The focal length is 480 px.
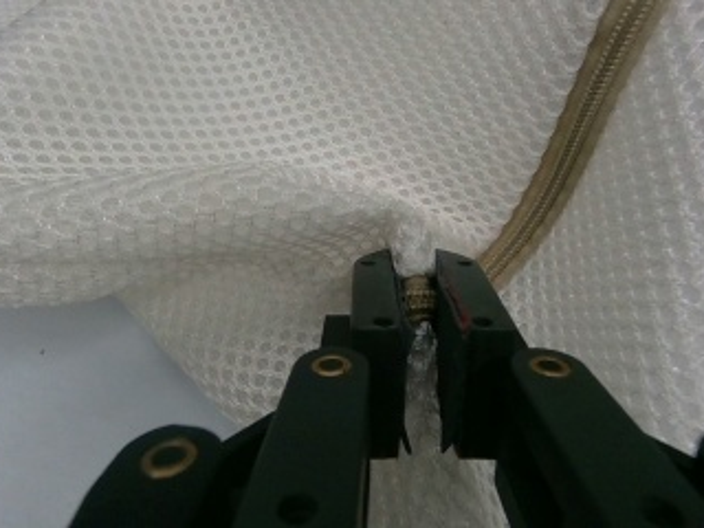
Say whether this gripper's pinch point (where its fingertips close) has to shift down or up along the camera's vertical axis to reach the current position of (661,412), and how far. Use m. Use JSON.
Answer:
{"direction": "down", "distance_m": 0.025}

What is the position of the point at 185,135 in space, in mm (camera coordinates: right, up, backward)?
(-55, 43, -160)

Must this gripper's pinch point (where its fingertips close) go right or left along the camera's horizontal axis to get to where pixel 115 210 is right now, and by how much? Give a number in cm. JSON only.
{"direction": "left", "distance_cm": 6.9}

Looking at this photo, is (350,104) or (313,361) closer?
(313,361)

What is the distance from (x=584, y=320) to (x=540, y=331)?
14 mm

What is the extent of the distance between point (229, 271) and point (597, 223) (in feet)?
0.339

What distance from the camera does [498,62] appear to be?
149 mm

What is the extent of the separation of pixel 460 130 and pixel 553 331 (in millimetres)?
70

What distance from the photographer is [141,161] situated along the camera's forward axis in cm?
15.1

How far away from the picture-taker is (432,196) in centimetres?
14.8

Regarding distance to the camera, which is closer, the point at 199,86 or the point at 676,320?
the point at 676,320

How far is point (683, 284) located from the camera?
0.108 meters

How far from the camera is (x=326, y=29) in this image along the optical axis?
6.67 inches

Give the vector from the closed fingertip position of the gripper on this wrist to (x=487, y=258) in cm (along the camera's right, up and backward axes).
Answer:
(2.8, 0.9, -2.9)

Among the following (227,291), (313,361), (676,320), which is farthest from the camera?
(227,291)

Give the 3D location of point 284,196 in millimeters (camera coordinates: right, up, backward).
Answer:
(-17, 17, -122)

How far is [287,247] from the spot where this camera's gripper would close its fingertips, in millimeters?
38

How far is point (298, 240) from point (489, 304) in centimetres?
6.3

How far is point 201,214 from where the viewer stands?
0.393 ft

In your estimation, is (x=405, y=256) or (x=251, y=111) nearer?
(x=405, y=256)

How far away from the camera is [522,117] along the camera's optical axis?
5.75 inches

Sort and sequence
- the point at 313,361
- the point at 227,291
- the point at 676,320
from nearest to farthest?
the point at 313,361 < the point at 676,320 < the point at 227,291

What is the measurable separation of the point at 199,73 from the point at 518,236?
0.120m

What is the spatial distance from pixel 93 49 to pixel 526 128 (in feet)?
0.452

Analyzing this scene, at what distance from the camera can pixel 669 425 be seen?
9.9 cm

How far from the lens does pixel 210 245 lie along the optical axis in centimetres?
12.7

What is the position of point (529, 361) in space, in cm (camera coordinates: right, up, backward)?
(2.7, -1.5, -7.2)
